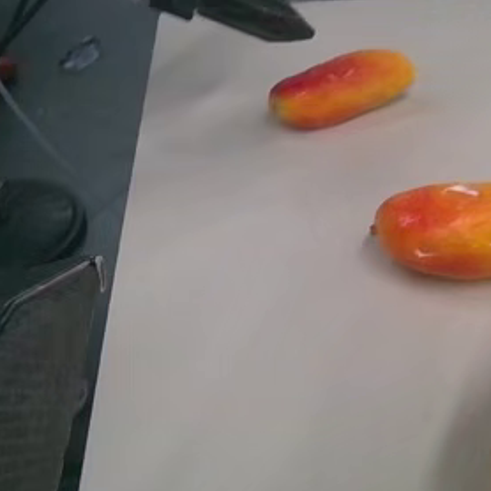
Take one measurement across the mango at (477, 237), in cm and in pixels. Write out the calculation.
True size ≈ 5.1 cm
Opposite edges: (477, 182), (477, 278)
Apparent size = 278 - 182 = 96 px
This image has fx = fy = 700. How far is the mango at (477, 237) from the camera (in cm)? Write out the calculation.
Depth = focal length * true size / apparent size = 700 * 5.1 / 96 = 37.2 cm
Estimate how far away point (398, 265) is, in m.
0.392
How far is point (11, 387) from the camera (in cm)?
7.0
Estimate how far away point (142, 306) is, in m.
0.376
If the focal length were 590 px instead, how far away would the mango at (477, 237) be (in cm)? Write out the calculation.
Depth = focal length * true size / apparent size = 590 * 5.1 / 96 = 31.3 cm
